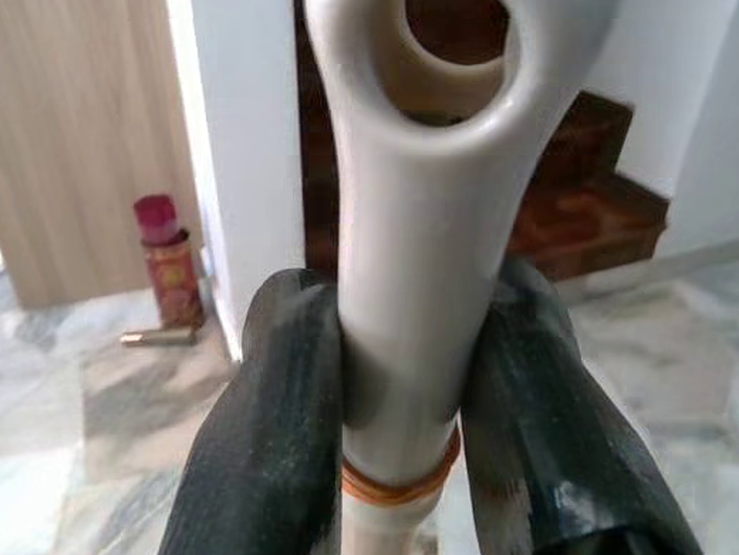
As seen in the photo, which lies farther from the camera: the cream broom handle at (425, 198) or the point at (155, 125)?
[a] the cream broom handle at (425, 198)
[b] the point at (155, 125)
b

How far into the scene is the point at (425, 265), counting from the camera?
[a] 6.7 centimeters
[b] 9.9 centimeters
a

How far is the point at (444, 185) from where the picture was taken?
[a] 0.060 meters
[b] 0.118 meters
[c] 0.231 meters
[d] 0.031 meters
a

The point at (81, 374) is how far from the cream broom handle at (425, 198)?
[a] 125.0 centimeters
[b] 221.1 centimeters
a

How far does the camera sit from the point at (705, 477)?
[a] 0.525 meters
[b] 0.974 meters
b

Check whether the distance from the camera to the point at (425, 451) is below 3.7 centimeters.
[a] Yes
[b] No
b

